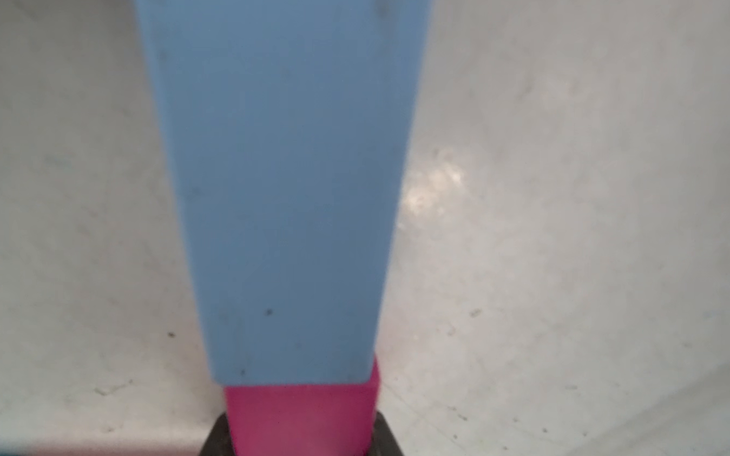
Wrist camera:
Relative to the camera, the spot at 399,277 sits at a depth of 7.5 centimeters.
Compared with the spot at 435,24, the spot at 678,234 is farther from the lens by 2.8 centimeters.
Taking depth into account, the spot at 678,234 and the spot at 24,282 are 12.6 centimeters apart.
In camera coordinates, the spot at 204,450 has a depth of 7.4 centimeters.
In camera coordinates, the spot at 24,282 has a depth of 6.1 centimeters.
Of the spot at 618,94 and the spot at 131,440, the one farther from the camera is the spot at 131,440.
